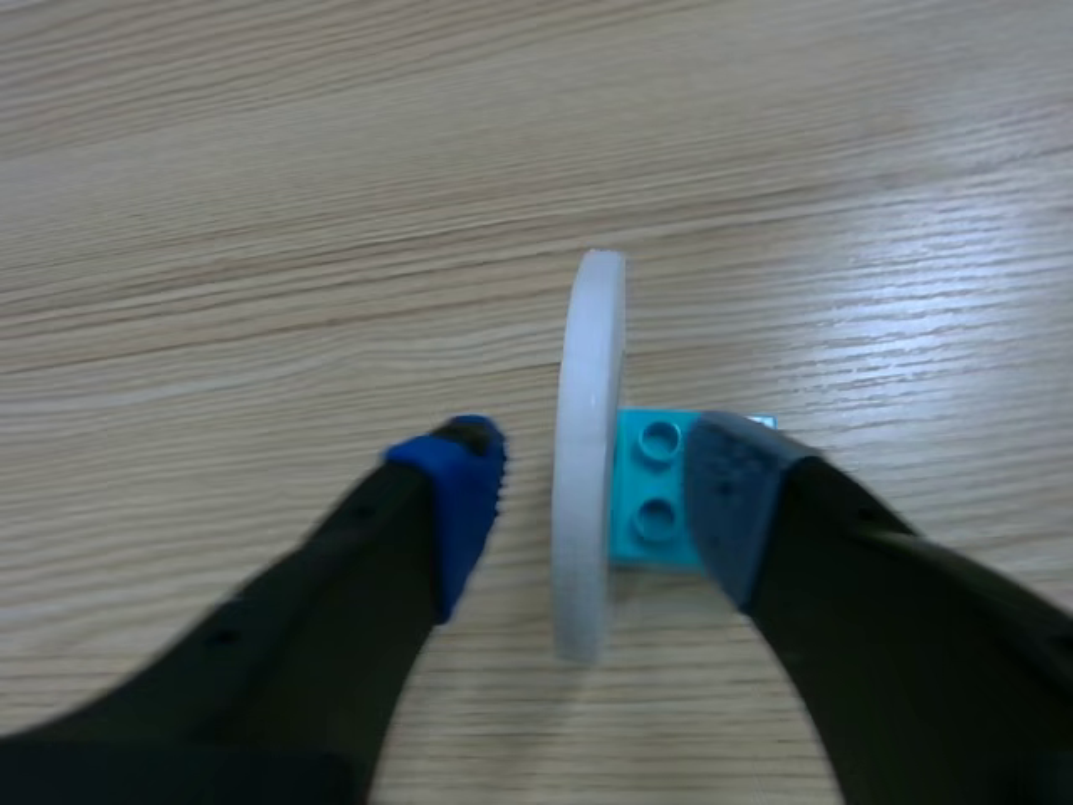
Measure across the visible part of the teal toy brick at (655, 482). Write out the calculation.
True span ≈ 3.3 cm
Edge pixels: (655, 410), (655, 566)
Span in pixels = 566 - 410 = 156 px
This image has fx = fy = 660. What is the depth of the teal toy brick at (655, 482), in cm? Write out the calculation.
Depth = focal length * true span / span in pixels = 660 * 3.3 / 156 = 14.0 cm
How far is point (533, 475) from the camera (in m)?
0.169
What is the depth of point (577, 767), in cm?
14.5
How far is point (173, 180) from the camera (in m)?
0.230
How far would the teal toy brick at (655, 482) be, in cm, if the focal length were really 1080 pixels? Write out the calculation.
Depth = focal length * true span / span in pixels = 1080 * 3.3 / 156 = 22.8 cm
